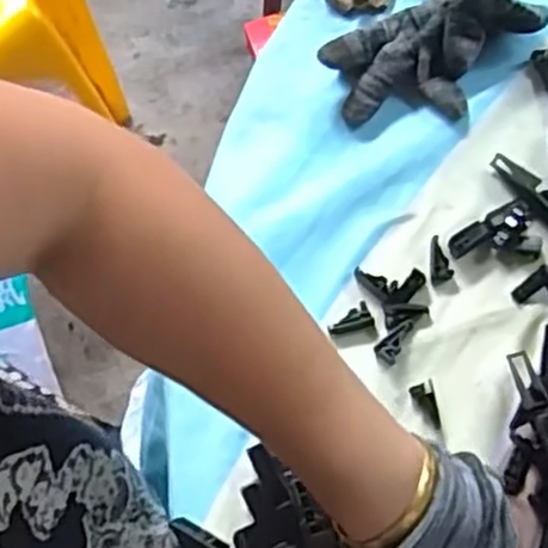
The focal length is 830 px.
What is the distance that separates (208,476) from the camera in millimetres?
520

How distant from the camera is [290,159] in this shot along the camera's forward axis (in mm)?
589

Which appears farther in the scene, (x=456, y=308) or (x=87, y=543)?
(x=456, y=308)

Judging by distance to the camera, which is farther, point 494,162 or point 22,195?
point 494,162

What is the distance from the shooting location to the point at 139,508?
0.47 metres

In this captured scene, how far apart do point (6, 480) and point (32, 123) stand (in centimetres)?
14.2

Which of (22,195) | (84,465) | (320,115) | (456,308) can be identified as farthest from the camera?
(320,115)

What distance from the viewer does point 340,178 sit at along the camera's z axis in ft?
1.90

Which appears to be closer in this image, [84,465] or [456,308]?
[84,465]

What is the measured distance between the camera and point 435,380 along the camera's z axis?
52.4 centimetres

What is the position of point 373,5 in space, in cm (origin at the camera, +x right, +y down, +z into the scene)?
(7.6, -20.6, 61.9)

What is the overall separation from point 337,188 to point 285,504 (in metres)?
0.21

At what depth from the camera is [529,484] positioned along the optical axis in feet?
1.63

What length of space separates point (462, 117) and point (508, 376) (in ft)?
0.61

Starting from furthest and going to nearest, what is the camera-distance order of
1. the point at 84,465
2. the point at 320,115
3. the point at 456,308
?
1. the point at 320,115
2. the point at 456,308
3. the point at 84,465

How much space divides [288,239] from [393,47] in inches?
6.33

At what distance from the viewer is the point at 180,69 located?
1.66 metres

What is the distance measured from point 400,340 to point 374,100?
0.576 feet

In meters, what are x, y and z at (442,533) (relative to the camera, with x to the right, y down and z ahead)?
(0.077, 0.116, 0.382)

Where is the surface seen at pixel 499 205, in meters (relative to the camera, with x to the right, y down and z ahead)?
(0.155, -0.047, 0.559)

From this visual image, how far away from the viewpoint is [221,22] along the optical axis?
1658 mm

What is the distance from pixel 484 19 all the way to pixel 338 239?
0.625ft

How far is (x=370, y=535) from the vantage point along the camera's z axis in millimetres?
386
